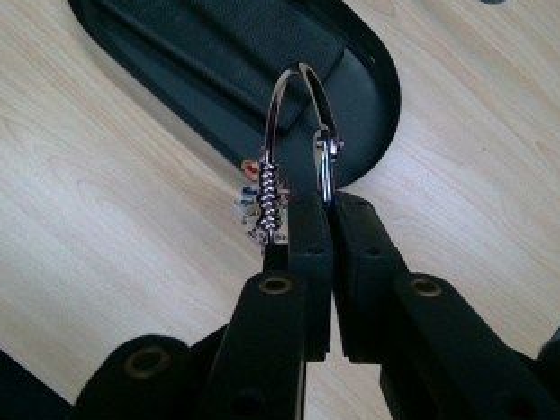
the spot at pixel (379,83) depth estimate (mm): 336
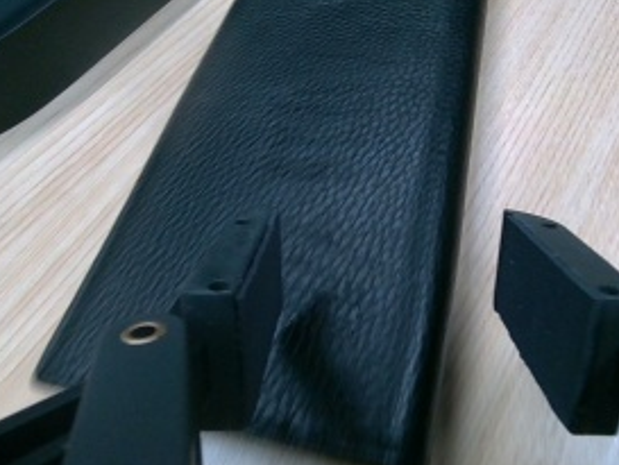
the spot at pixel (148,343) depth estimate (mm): 66
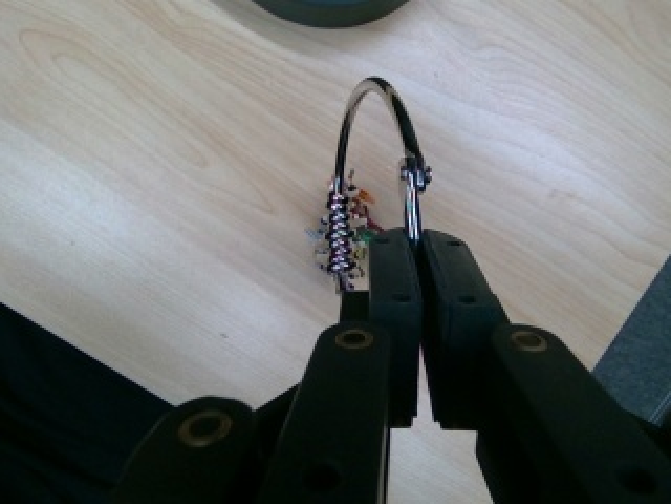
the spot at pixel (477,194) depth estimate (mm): 278
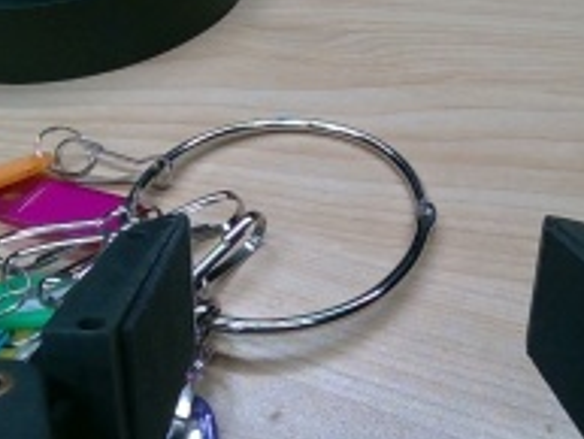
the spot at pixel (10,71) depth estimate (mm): 248
